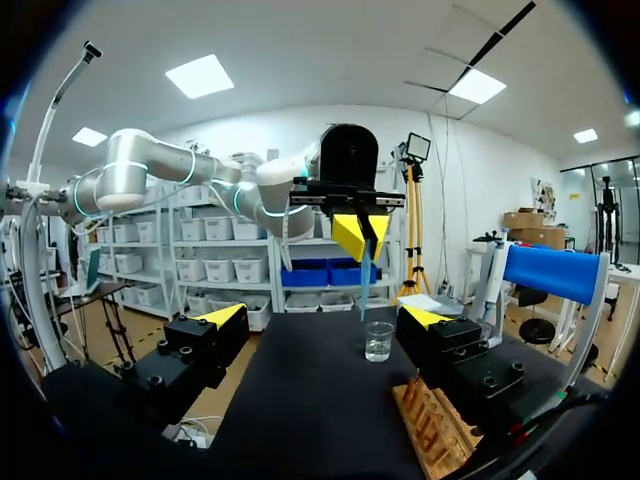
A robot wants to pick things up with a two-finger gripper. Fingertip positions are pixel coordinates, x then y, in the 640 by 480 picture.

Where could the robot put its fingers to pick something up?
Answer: [[361, 338], [397, 338]]

